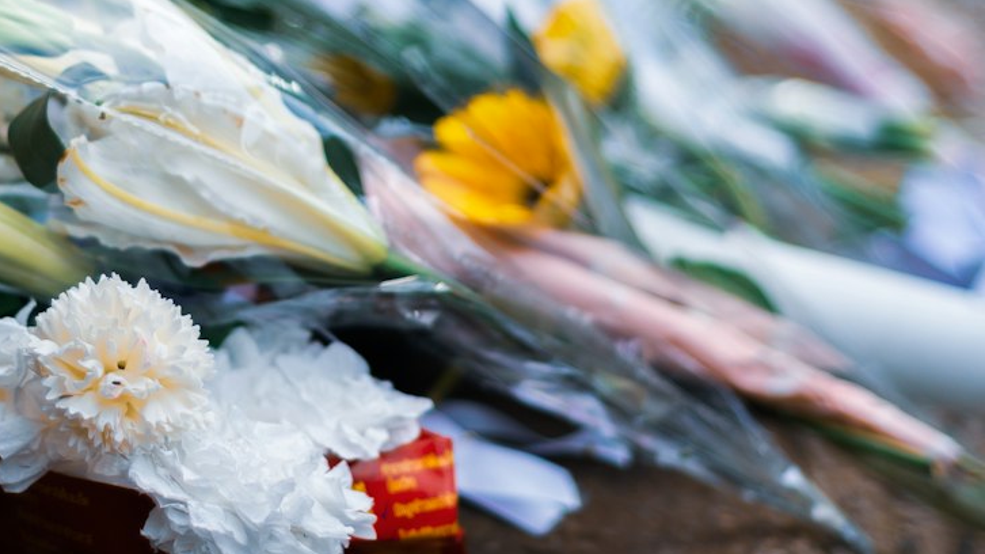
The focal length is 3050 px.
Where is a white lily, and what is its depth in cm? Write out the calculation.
Pixel: (206, 162)
Edges: (60, 105), (385, 253)
Size in pixels = sqrt((385 - 60)^2 + (253 - 105)^2) = 357 px
Physical size ≈ 12.1 cm
Distance = focal length * physical size / size in pixels = 3050 * 12.1 / 357 = 103.4 cm
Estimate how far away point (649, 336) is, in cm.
113.9
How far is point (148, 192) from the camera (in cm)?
102.6
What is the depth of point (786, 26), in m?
1.500
